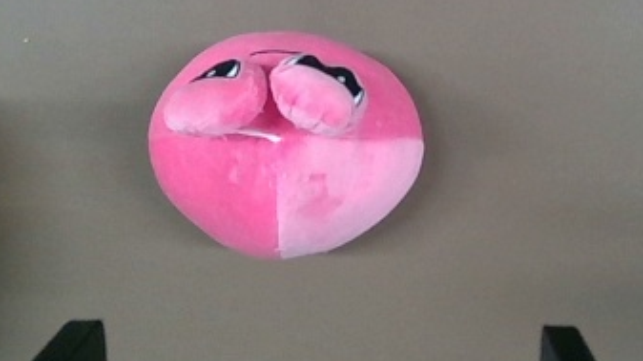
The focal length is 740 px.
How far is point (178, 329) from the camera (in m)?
0.597
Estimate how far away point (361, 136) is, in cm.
46.7
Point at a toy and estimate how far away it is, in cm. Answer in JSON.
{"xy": [285, 140], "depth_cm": 44.1}
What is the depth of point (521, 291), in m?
0.589
